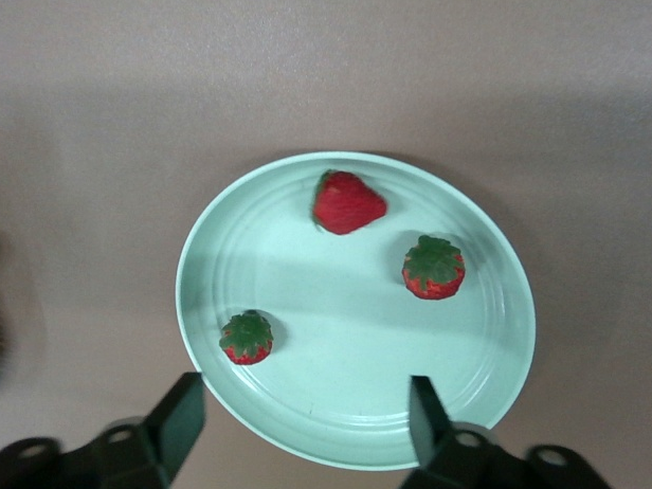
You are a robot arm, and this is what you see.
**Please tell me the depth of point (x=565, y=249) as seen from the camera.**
It's 21.0 cm away.

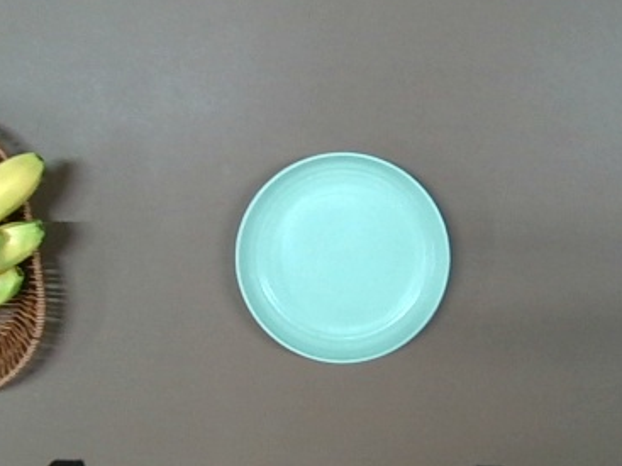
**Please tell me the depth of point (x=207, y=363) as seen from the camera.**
It's 65.5 cm away.

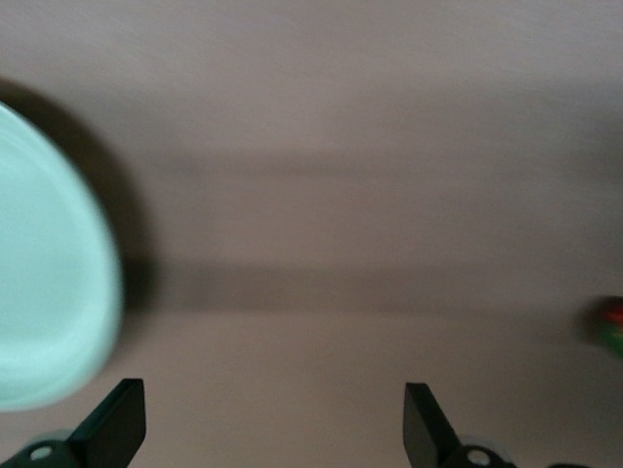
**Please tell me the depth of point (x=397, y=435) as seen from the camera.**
It's 28.7 cm away.

